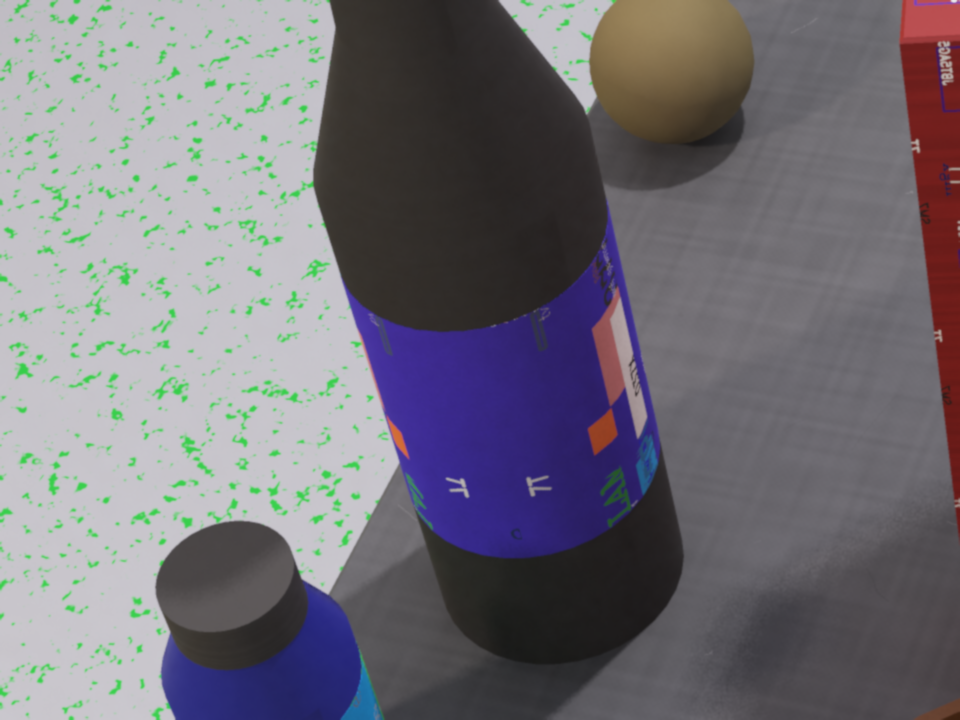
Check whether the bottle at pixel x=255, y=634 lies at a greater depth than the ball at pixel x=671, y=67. no
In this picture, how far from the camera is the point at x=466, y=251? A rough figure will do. about 24 in
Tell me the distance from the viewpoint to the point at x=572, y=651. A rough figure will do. about 28 in
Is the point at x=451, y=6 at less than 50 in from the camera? yes
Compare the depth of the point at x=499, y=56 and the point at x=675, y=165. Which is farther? the point at x=675, y=165
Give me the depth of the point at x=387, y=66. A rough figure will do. about 24 in
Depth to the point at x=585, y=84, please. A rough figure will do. about 71 in
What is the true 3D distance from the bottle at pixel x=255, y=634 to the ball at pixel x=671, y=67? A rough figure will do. about 9 in
